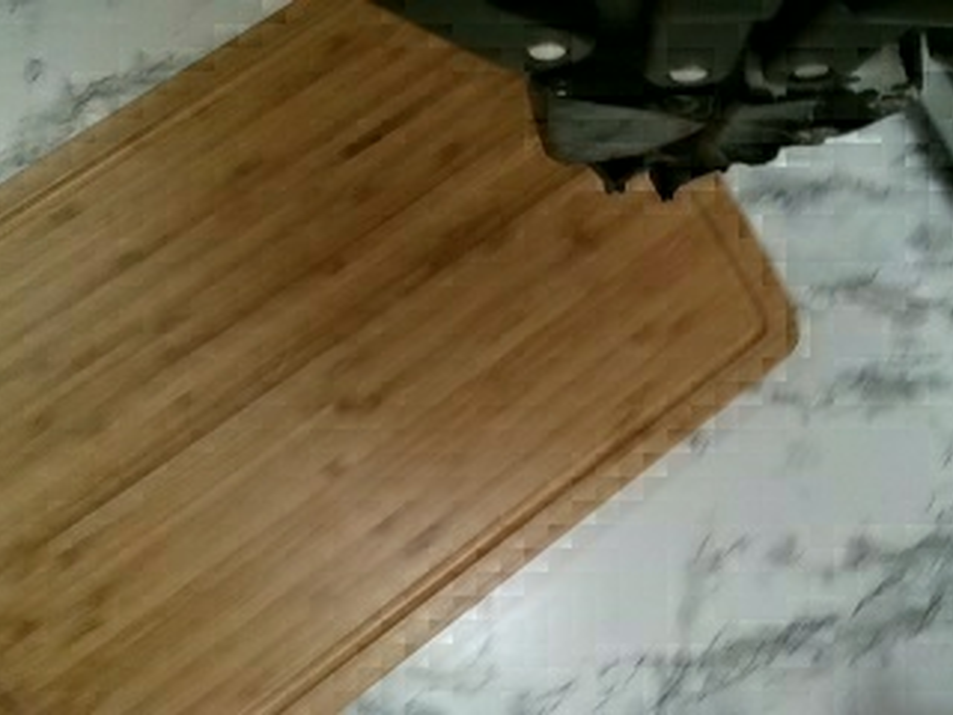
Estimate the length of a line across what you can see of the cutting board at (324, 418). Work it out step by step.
Real size ≈ 29.6 cm
Endpoints: (129, 107), (451, 619)
Apparent size = √((451 - 129)² + (619 - 107)²) = 605 px
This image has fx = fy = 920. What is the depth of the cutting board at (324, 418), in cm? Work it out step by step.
Depth = focal length · real size / apparent size = 920 · 29.6 / 605 = 45.0 cm
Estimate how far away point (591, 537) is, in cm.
44.5
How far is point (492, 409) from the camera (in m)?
0.438
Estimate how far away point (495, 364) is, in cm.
44.3
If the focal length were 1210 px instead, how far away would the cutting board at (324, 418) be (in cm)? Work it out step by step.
Depth = focal length · real size / apparent size = 1210 · 29.6 / 605 = 59.2 cm
